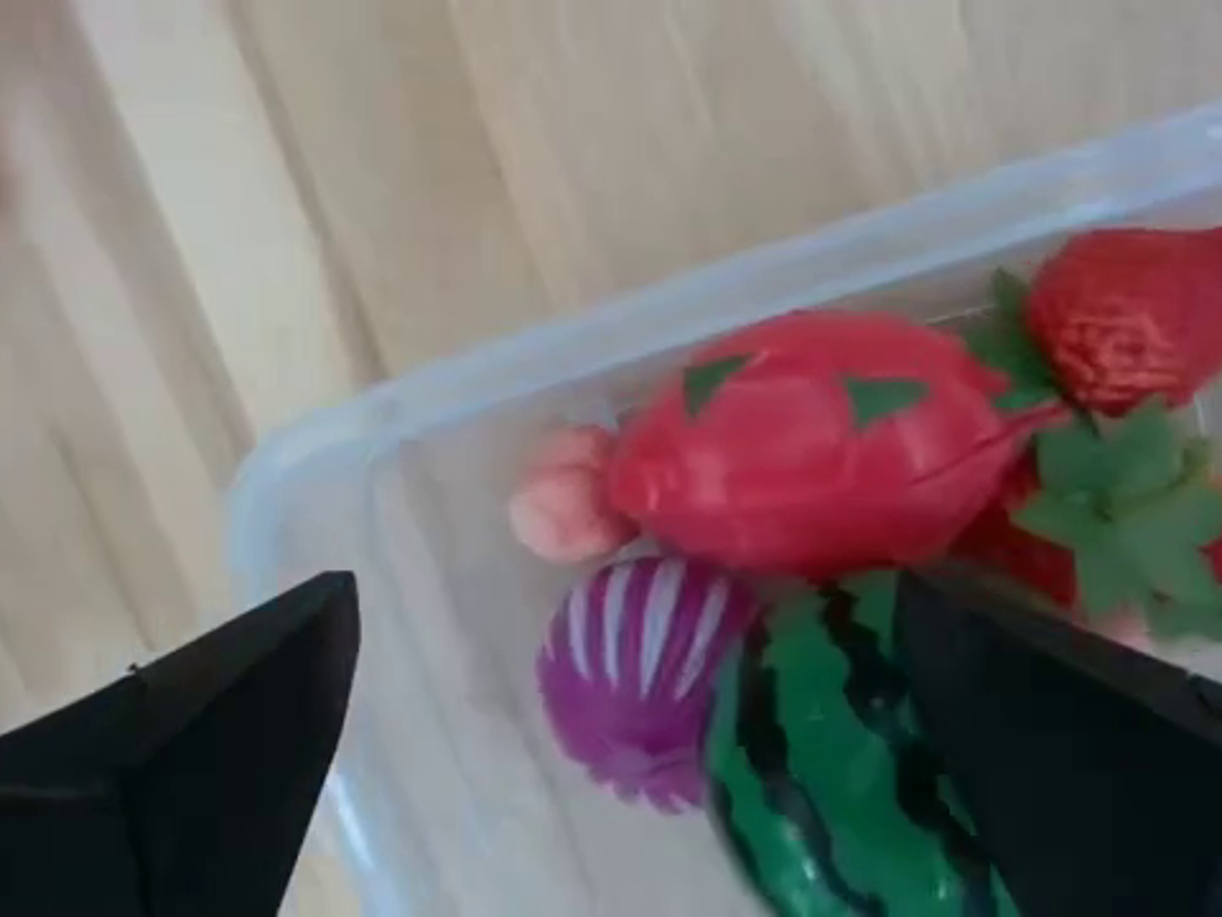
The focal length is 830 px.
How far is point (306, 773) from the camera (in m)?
0.09
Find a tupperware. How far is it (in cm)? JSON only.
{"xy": [490, 370], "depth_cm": 20.0}
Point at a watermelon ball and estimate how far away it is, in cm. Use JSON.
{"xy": [846, 727], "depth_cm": 11.4}
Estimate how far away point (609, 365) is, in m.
0.19
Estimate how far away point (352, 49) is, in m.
0.19
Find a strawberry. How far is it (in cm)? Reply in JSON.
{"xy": [1141, 304], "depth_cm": 12.6}
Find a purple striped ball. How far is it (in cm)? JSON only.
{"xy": [637, 668], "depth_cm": 15.4}
